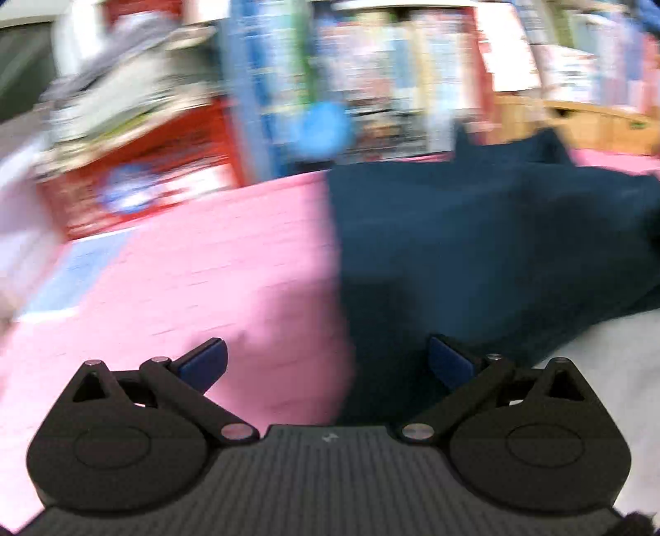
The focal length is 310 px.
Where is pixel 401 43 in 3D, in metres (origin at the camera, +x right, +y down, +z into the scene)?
(0.100, -0.310, 0.339)

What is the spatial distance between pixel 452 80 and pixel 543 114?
153 mm

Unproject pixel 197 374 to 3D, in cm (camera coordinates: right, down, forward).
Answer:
(-4.8, 3.9, 10.3)

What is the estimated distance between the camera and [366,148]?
0.40 m

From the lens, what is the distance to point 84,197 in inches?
13.94

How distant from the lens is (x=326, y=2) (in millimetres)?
286

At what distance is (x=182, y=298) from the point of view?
238 mm

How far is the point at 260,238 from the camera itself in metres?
0.29

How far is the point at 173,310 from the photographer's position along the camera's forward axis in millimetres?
228

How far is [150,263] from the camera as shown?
293mm

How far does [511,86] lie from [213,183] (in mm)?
452

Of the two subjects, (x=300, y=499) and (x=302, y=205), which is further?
(x=302, y=205)

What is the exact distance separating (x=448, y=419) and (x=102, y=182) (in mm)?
481

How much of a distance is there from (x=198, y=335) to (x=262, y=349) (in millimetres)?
53

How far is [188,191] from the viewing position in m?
0.37

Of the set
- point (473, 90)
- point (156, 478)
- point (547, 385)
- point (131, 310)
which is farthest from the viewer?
point (473, 90)

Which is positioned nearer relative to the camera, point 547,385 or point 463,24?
point 547,385

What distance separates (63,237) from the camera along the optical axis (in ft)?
1.26

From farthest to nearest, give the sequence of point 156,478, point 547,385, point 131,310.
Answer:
point 131,310 → point 547,385 → point 156,478

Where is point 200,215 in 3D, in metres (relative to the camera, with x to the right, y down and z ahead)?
(-0.159, -0.067, 0.360)

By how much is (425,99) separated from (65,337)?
0.53 metres

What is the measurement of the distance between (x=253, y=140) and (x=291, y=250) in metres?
0.18

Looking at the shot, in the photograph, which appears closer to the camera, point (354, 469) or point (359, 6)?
point (354, 469)
